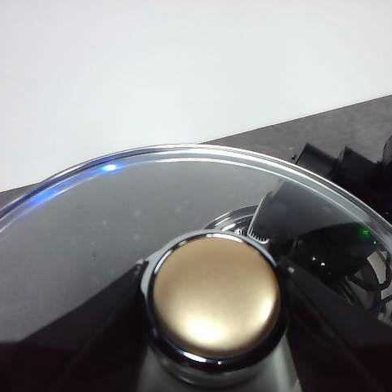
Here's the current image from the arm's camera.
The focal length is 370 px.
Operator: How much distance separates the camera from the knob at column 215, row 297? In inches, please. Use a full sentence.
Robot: Looking through the camera, the knob at column 215, row 297 is about 4.0 inches away.
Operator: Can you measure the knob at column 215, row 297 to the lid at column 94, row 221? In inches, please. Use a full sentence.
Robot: The knob at column 215, row 297 and the lid at column 94, row 221 sit about 4.4 inches from each other.
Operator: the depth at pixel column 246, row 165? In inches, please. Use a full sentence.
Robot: From the viewpoint of this photo, pixel column 246, row 165 is 8.1 inches away.
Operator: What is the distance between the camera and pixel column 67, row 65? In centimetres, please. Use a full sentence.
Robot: The range from the camera to pixel column 67, row 65 is 71.8 centimetres.
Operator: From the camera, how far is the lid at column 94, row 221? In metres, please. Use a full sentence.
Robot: The distance from the camera to the lid at column 94, row 221 is 0.195 metres.
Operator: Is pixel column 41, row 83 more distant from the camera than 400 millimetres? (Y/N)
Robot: Y.
